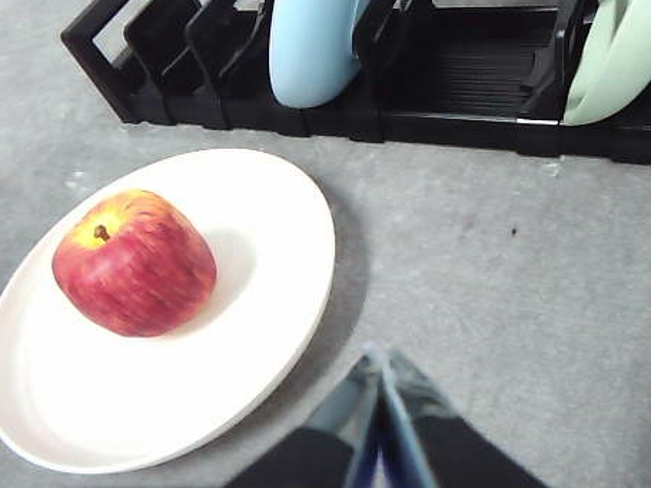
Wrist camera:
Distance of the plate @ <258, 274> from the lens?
Roughly 0.369 m
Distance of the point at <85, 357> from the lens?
Roughly 0.366 m
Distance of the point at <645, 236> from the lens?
Roughly 0.301 m
